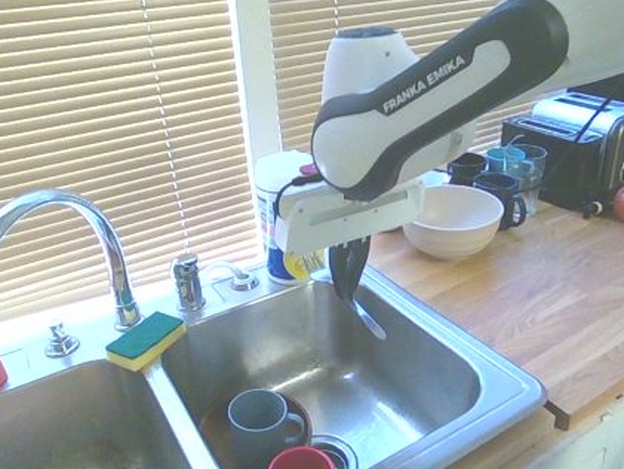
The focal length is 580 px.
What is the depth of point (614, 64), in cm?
41.2
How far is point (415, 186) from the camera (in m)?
0.734
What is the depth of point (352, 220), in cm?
71.2
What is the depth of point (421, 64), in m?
0.458
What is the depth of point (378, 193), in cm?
53.0
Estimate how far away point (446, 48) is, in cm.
44.1
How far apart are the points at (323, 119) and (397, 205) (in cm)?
24.3
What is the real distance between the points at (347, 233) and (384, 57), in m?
0.228
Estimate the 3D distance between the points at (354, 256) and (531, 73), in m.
0.395
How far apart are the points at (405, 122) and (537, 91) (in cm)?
10.3
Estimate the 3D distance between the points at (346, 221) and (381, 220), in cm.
5.5
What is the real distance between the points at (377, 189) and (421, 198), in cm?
24.0
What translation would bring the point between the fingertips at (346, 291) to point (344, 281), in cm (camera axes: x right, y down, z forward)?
-0.3, -1.8, -2.6
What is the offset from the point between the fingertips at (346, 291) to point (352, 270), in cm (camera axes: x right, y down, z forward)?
0.7, -3.1, -2.4
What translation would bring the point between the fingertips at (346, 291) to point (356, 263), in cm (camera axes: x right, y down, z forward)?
1.2, -4.2, -3.0
